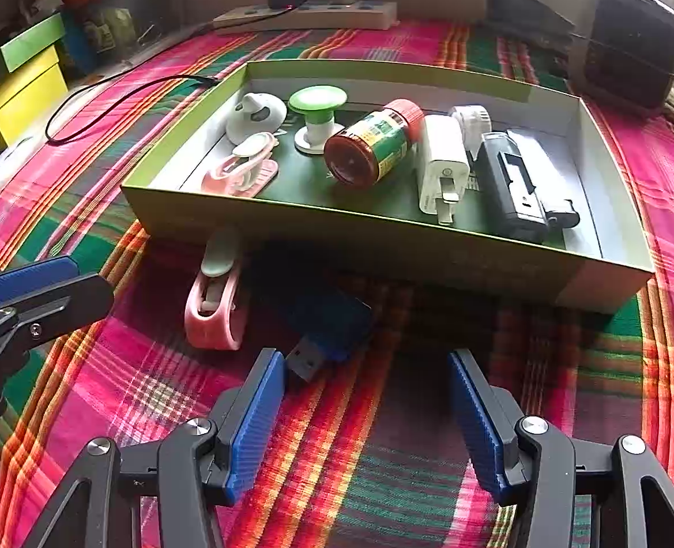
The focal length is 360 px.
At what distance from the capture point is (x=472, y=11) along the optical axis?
374 mm

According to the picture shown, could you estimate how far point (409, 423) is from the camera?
0.113 metres

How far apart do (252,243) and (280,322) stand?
3.6 cm

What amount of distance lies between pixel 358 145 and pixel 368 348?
0.301 ft

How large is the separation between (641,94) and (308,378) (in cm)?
37.8

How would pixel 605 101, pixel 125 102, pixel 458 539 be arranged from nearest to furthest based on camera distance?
pixel 458 539 → pixel 605 101 → pixel 125 102

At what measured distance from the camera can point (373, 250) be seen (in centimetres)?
13.3

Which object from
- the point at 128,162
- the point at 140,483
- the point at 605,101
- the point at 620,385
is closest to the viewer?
the point at 140,483

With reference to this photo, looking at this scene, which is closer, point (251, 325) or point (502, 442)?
point (502, 442)

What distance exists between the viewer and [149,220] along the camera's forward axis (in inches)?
6.28

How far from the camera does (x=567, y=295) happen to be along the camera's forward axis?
12.3 cm

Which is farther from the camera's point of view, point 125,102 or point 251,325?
point 125,102

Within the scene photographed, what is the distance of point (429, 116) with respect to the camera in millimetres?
159

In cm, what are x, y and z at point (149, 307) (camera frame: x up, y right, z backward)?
(-1.6, -8.7, -14.8)

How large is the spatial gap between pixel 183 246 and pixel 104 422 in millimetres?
93

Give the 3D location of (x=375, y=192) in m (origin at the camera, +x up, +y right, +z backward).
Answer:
(0.041, 0.019, -0.177)

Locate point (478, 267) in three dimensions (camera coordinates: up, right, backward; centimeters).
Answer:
(0.2, 5.3, -12.5)

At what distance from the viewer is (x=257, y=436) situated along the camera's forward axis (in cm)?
8.6

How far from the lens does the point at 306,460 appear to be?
10.8 centimetres

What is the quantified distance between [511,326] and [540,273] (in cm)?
2.5

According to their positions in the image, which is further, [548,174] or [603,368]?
[548,174]

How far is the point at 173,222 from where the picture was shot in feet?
0.504

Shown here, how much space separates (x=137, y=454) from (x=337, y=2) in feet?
1.658
